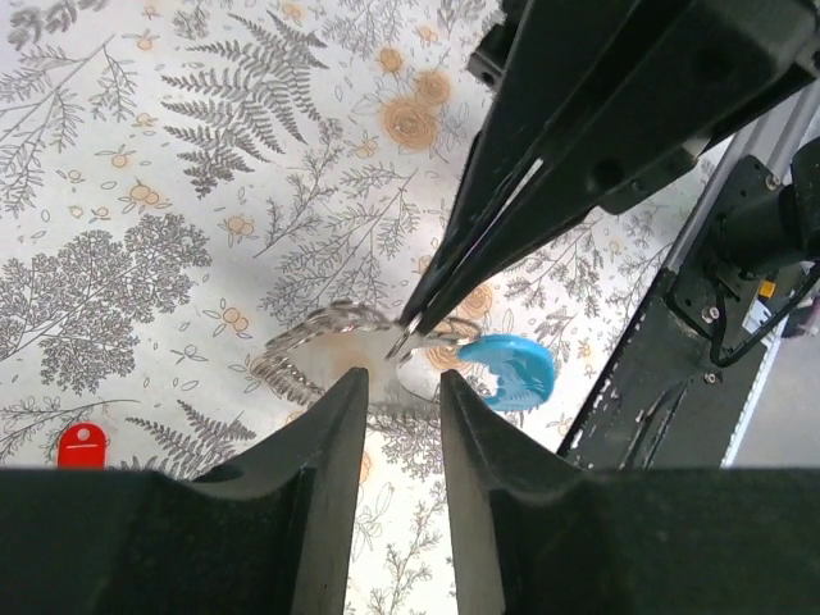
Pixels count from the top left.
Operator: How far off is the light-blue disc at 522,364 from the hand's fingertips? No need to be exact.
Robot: 7 cm
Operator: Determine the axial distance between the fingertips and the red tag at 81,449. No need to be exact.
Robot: 3 cm
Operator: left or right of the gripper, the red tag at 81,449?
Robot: left
